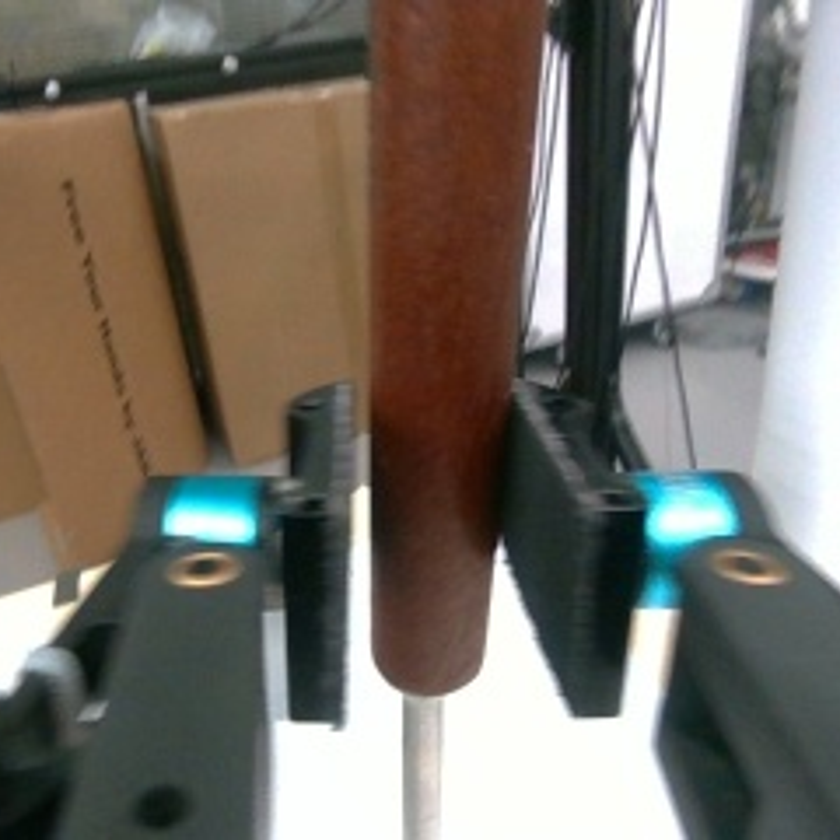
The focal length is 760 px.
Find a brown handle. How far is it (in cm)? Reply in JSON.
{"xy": [456, 47], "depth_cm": 7.4}
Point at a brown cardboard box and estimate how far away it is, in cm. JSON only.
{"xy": [264, 152], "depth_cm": 178.2}
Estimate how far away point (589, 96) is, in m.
1.28
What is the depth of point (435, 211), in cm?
8.0
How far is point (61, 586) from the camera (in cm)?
66.1
